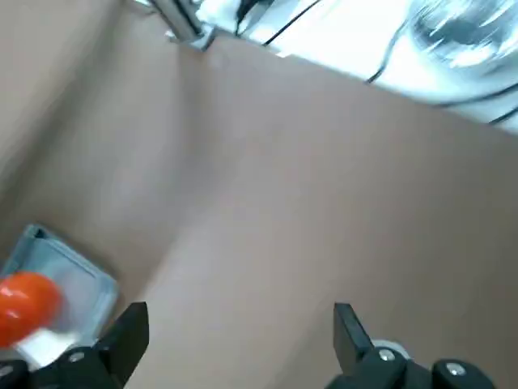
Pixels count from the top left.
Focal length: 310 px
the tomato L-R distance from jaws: 26.4cm left
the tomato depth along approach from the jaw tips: 20.1cm
